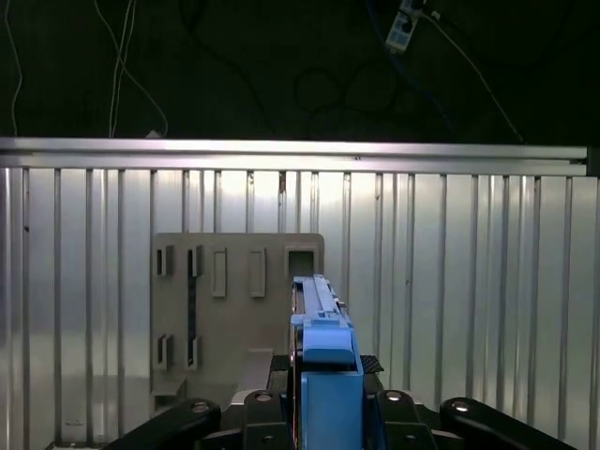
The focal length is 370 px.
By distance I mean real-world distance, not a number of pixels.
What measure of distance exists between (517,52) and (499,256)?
116.3 centimetres

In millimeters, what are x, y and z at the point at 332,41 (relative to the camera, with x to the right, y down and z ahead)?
(118, -643, 1268)

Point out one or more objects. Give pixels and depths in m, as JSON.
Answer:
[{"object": "disk", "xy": [235, 310], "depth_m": 0.453}]

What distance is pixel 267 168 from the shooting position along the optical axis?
46.0 centimetres

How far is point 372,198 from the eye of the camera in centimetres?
46.2

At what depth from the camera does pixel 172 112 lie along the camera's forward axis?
127.6 centimetres

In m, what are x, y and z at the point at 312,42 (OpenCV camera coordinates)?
(0.051, -0.640, 1.269)

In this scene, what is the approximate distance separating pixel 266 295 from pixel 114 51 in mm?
1238

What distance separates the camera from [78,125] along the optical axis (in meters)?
1.280

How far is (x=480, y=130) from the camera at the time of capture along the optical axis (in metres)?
1.287

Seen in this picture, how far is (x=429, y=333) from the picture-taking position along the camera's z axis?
46.5cm

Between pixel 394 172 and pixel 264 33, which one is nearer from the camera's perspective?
pixel 394 172

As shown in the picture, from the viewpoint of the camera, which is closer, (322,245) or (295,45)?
(322,245)

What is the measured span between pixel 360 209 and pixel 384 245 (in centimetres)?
5.4

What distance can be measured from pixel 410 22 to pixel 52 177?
1230mm

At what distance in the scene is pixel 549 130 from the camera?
1.290 metres

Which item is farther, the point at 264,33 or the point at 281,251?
the point at 264,33

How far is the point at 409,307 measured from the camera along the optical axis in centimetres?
46.8
